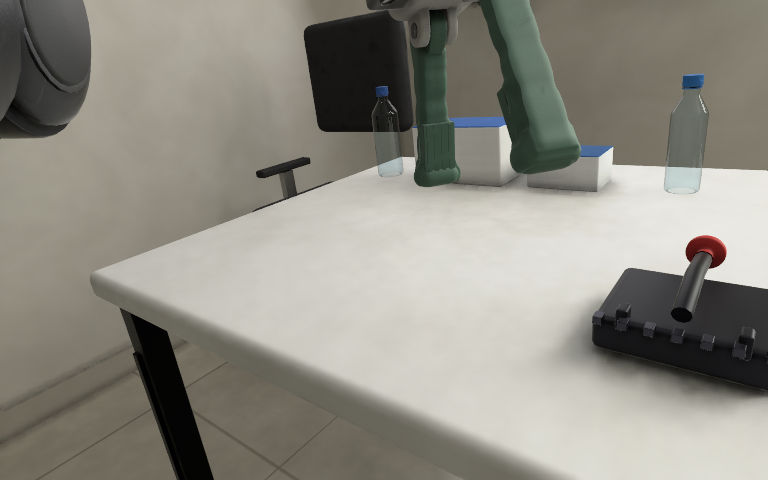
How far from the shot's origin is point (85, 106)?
166.7cm

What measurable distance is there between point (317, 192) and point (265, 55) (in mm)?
1338

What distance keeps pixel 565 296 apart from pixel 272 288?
0.39m

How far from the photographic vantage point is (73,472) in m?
1.43

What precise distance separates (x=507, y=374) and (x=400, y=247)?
35.4cm

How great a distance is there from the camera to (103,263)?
1.78 meters

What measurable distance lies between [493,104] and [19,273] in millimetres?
2229

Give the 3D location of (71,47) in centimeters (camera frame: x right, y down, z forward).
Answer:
(-13.4, -8.3, 20.5)

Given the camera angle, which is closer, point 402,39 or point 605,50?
point 402,39

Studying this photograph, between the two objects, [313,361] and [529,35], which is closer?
[529,35]

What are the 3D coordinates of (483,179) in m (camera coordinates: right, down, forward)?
(0.215, -0.131, 1.036)

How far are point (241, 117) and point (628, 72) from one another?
1.75 metres

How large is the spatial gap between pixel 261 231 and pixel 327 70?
1.14m

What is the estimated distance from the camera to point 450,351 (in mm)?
485

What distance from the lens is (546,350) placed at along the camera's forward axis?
1.537 ft

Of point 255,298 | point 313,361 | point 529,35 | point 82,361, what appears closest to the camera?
point 529,35

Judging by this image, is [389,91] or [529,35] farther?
[389,91]

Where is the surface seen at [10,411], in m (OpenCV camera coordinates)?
(-1.244, 0.571, 1.596)

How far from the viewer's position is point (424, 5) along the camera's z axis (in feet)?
0.86

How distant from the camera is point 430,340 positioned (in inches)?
19.99

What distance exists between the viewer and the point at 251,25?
6.995 feet

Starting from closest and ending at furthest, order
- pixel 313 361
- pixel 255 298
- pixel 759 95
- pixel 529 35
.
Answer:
pixel 529 35
pixel 313 361
pixel 255 298
pixel 759 95

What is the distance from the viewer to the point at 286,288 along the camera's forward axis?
0.67m
